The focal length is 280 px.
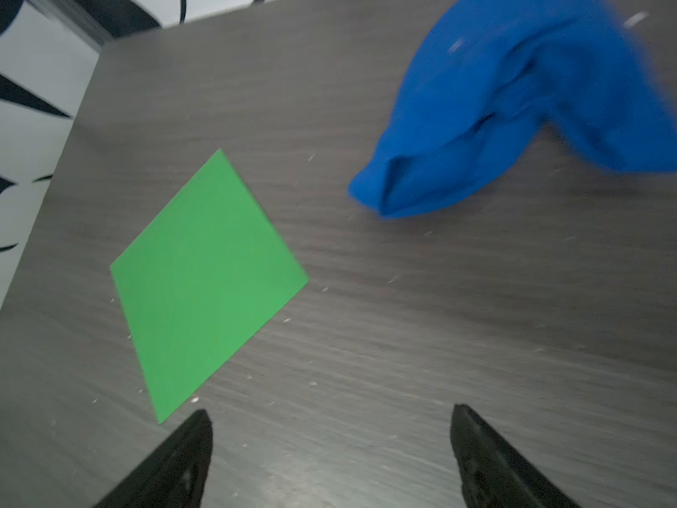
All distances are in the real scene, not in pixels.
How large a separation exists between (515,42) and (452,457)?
24.9 centimetres

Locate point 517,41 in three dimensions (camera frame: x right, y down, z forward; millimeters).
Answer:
(112, -125, 181)

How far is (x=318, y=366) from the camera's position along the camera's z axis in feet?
0.738

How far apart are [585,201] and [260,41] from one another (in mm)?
378

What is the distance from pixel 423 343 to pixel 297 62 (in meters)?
0.308

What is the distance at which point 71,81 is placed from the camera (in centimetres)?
49.9

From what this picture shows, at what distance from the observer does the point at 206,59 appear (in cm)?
38.5

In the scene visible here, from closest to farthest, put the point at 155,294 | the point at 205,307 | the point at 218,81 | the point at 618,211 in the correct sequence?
the point at 618,211 → the point at 205,307 → the point at 155,294 → the point at 218,81

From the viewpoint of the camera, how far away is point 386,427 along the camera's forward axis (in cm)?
19.8

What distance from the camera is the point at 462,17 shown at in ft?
0.749

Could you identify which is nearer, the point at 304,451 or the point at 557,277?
the point at 557,277

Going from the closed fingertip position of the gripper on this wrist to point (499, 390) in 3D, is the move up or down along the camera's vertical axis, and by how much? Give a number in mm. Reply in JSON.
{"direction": "down", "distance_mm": 30}

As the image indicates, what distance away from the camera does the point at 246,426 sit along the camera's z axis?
0.764 ft

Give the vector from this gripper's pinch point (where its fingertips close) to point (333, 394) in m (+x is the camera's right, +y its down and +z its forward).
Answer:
(-0.001, 0.049, 0.122)

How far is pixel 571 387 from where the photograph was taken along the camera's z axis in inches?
6.73

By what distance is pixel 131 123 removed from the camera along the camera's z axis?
408mm

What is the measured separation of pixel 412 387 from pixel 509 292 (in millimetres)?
90

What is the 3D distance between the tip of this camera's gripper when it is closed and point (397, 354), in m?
0.124

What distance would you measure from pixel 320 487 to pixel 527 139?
0.909ft

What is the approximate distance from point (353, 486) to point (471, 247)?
0.178 meters

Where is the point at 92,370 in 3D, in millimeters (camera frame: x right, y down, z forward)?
(-275, 122, 310)

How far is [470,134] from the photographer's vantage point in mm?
206

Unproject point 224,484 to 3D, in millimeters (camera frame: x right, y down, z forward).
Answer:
(-93, 175, 227)

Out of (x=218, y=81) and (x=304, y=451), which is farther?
(x=218, y=81)

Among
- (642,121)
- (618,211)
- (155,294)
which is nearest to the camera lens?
(642,121)

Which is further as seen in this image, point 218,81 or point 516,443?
point 218,81

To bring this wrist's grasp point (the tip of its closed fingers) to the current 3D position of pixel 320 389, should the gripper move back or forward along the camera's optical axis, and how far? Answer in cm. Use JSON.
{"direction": "forward", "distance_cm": 12.6}
